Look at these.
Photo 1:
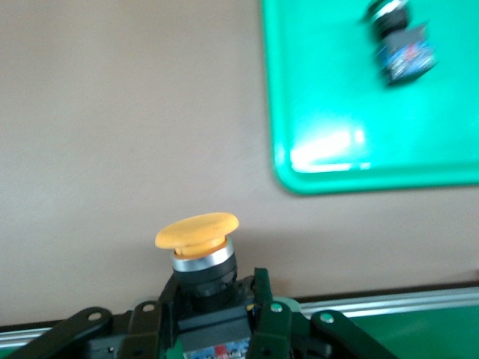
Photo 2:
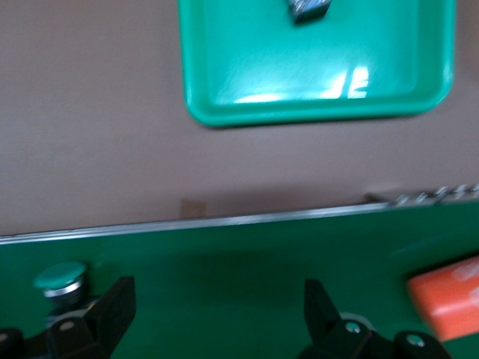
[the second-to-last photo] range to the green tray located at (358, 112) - 280 mm.
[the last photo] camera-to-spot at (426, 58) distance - 276 mm.
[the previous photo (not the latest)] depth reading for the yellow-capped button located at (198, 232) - 131 mm.
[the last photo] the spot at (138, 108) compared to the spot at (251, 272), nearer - The spot at (251, 272).
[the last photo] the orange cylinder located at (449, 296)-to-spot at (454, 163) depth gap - 69 mm.
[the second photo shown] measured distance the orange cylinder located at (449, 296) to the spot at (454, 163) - 139 mm.
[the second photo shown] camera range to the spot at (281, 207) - 316 mm.
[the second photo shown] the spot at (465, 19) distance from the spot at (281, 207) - 255 mm.
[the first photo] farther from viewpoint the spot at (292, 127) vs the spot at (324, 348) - The spot at (292, 127).
